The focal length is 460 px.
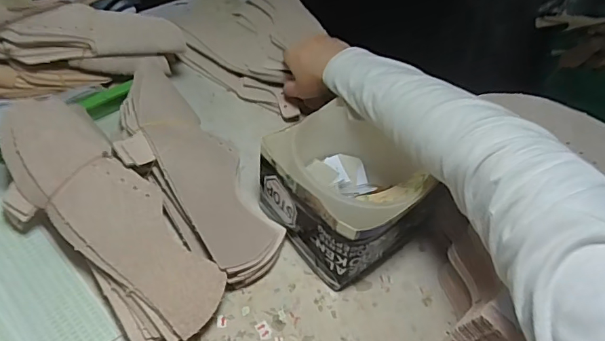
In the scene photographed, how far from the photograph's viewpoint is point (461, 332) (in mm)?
356

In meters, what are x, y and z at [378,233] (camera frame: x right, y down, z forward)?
(0.062, 0.051, 0.381)

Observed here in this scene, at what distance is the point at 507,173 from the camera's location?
28.4cm

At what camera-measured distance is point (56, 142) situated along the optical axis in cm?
40.8

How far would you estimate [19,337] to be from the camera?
373 mm

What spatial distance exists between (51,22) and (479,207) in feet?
1.522

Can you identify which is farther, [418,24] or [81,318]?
[418,24]

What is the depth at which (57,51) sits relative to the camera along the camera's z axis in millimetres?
488

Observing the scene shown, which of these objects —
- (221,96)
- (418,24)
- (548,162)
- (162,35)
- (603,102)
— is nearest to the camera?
(548,162)

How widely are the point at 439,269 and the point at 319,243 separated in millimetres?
136

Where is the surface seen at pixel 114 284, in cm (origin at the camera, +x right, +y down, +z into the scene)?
(-15.9, 9.6, 38.6)

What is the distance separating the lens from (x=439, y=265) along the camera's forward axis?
0.462 metres

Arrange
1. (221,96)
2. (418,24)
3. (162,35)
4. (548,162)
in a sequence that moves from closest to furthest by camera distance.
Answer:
1. (548,162)
2. (162,35)
3. (221,96)
4. (418,24)

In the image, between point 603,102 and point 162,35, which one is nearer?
point 162,35

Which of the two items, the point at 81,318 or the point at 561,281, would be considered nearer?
the point at 561,281

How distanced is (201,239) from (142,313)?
0.083m

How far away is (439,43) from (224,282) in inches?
63.79

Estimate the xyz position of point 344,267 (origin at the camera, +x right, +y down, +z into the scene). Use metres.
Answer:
(0.036, 0.084, 0.403)

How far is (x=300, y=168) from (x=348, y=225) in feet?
0.215

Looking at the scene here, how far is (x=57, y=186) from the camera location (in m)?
0.398

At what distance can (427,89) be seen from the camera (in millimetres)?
362

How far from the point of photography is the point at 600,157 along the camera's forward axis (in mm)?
421

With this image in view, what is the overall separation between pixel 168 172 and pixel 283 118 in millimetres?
182
